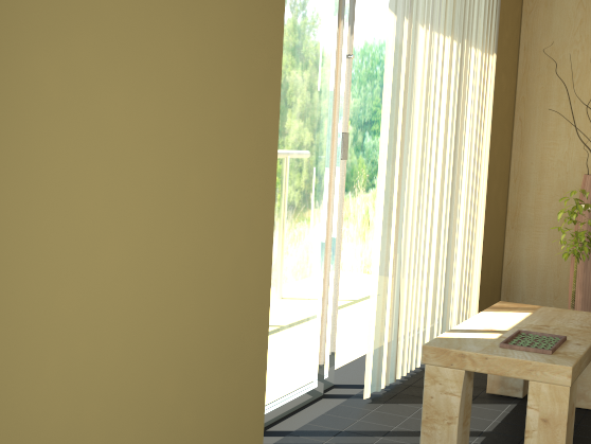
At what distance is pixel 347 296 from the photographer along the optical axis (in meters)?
6.55

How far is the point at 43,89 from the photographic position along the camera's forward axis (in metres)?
2.07

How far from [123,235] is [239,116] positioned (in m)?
0.65

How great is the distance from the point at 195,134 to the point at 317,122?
1.18 metres

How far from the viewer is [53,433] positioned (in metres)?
2.20

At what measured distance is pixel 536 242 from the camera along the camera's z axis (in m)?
5.99

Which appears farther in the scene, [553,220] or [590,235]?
[553,220]

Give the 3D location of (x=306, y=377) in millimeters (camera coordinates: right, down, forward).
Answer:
(47, 643, 3873)

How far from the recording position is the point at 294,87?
354cm

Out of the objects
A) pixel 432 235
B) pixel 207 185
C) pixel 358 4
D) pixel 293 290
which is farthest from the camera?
pixel 358 4

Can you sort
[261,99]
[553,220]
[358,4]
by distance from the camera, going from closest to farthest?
[261,99] → [553,220] → [358,4]

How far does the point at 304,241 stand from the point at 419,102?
0.94 meters

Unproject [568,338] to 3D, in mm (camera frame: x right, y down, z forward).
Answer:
(1022, 437, 3483)

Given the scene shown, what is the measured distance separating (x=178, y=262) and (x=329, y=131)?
1.42 meters

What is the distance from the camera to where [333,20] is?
3796 mm

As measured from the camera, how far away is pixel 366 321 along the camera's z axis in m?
5.67

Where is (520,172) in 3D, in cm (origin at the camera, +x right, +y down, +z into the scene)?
(145, -32, 601)

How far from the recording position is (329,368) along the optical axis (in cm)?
414

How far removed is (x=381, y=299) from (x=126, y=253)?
1.82 m

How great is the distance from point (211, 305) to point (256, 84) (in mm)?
700

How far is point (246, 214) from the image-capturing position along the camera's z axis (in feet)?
9.63

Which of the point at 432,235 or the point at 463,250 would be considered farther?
the point at 463,250

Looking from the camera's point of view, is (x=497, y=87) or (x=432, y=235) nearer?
(x=432, y=235)
